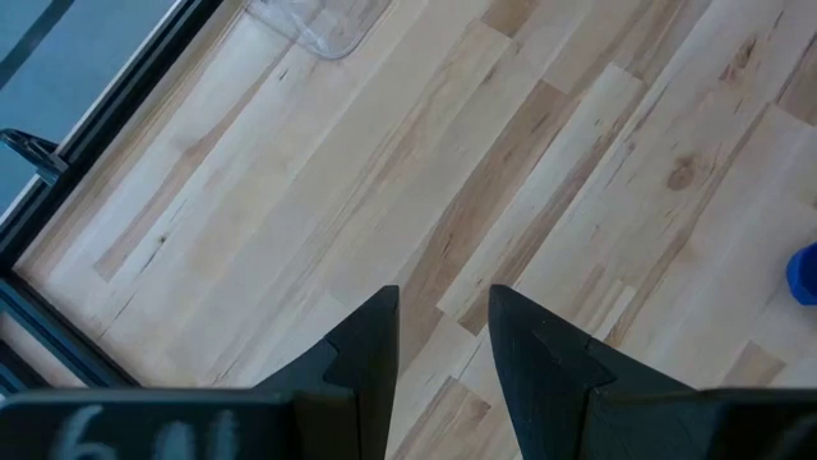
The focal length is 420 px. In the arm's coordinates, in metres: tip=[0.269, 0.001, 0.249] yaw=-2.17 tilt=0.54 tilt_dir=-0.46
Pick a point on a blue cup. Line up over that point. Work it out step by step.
Blue cup: pixel (795, 272)
Where the gripper would land: (448, 310)
Offset right in the image ≈ 0.277 m
Offset up in the image ≈ 0.029 m
Image right, in the arm's axes = (cos(yaw), sin(yaw)) = (cos(-2.17), sin(-2.17)) = (-0.564, -0.826)
Image up, in the arm's axes = (-sin(yaw), cos(yaw)) = (0.826, -0.564)
Move = offset right * image right + offset up * image up = 0.277 * (-0.564, -0.826) + 0.029 * (0.826, -0.564) = (-0.132, -0.245) m
New position = tip + move = (0.269, 0.001) + (-0.132, -0.245) = (0.137, -0.244) m
Length of the move = sqrt((-0.132)^2 + (-0.245)^2) = 0.278 m
Lined up before moving (within 0.02 m)? 0.278 >= 0.02, so no
